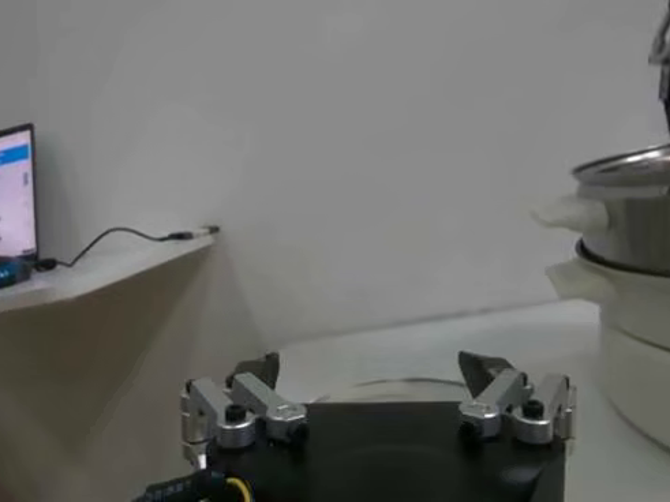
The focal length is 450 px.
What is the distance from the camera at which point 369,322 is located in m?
0.75

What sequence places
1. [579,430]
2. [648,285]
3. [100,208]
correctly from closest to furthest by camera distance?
1. [648,285]
2. [579,430]
3. [100,208]

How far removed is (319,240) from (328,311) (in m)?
0.12

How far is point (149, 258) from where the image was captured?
59.5 cm

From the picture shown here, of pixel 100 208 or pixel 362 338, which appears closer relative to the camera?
pixel 362 338

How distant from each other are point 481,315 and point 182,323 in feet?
1.71

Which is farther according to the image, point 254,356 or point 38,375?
point 38,375

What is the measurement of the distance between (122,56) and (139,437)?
69.8 centimetres

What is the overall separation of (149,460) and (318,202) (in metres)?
0.62

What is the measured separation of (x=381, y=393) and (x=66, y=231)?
64.8 cm

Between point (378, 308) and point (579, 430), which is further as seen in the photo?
point (378, 308)

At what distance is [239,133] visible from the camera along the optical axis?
2.387 feet

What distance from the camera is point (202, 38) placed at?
70.7 centimetres

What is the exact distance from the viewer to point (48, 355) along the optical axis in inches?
34.70

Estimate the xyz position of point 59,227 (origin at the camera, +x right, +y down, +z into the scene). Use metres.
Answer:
(-0.499, -0.043, 0.820)

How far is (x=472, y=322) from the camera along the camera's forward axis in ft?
2.24

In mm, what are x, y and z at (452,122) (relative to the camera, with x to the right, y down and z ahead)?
(176, -193, 668)

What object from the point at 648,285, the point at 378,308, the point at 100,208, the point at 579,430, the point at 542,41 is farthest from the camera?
the point at 100,208

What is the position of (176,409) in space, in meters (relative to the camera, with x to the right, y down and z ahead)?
(-0.301, 0.302, 0.854)

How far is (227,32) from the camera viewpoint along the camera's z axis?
69.8 centimetres

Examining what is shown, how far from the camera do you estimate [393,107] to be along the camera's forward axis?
2.224 ft

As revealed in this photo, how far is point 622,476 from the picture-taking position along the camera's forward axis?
32.4cm

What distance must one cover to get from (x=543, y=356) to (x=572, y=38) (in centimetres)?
44.0
